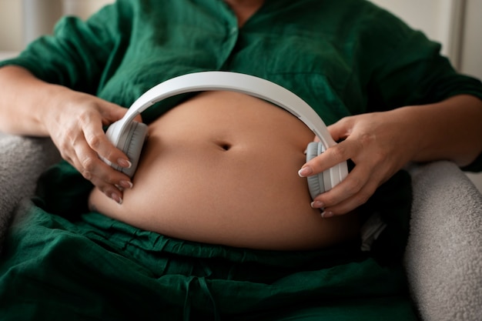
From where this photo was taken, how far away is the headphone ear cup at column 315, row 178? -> 37.2 in.
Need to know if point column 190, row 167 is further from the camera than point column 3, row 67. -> No.
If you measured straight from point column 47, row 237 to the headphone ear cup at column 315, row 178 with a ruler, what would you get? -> 13.0 in.
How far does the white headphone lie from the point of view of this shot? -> 33.9 in.
